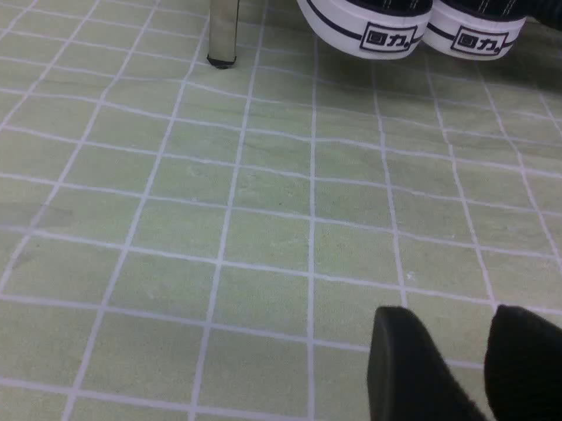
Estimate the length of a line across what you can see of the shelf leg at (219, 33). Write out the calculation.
Actual size ≈ 2.1 cm
Opposite edges: (208, 33), (236, 35)
Size in pixels = √((236 − 208)² + (35 − 33)²) = 28 px
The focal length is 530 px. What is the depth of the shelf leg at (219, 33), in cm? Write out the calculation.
Depth = focal length × actual size / size in pixels = 530 × 2.1 / 28 = 39.8 cm
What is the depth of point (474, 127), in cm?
39.2
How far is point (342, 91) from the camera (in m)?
0.405
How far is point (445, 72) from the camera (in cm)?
44.6
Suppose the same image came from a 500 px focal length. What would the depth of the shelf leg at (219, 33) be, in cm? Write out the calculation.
Depth = focal length × actual size / size in pixels = 500 × 2.1 / 28 = 37.5 cm
